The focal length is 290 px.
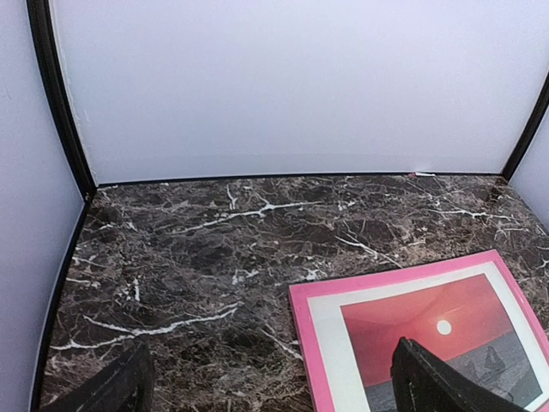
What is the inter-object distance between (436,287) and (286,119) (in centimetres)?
41.0

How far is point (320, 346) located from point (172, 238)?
288 mm

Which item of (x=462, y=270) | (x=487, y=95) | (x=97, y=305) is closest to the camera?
(x=97, y=305)

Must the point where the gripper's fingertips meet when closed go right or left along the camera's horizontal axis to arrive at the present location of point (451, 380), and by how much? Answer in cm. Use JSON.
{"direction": "right", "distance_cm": 4.7}

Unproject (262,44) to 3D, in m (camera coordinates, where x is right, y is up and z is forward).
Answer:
(-0.007, 0.277, 0.449)

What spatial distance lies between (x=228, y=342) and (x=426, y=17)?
65.2cm

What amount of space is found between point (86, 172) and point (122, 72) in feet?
0.767

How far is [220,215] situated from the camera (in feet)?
1.703

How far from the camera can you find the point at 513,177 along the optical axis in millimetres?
727

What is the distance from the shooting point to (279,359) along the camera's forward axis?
33.8 cm

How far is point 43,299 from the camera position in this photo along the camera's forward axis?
371mm

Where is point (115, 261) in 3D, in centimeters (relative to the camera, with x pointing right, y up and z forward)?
(-24.4, -8.7, 42.6)

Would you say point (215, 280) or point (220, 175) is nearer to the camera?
point (215, 280)

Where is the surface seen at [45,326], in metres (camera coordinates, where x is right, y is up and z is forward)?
(-0.345, -0.186, 0.342)

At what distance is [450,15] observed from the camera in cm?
42.1

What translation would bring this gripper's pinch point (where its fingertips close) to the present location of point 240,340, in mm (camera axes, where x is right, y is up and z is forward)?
(-37, -119, 262)

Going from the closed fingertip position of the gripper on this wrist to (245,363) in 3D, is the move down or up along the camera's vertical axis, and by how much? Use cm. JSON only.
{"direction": "down", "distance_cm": 14.1}

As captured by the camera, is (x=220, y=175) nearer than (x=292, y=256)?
No

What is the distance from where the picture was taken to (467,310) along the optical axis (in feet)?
1.263

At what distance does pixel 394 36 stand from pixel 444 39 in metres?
0.126

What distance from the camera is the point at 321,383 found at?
0.311 m

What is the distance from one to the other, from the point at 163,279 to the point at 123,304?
0.235 ft

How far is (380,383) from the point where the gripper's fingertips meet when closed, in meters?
0.311

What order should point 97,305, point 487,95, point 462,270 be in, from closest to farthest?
point 97,305 < point 462,270 < point 487,95

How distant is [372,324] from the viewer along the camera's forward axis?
37.1 cm

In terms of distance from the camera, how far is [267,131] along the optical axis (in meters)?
0.566

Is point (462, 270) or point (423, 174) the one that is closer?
point (462, 270)
